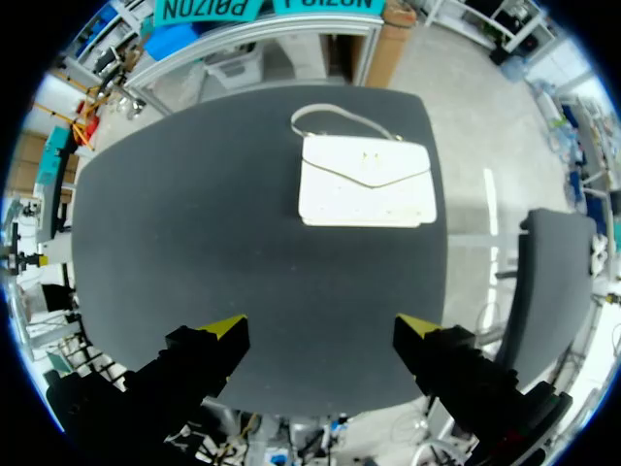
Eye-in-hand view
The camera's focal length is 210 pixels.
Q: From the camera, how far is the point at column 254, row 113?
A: 32.9 centimetres
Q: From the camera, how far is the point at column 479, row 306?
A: 105.6 centimetres
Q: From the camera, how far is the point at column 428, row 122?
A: 33.1 centimetres
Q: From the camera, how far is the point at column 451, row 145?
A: 103.1 centimetres
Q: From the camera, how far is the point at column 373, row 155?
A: 27.0 centimetres
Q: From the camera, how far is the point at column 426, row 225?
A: 33.0 centimetres
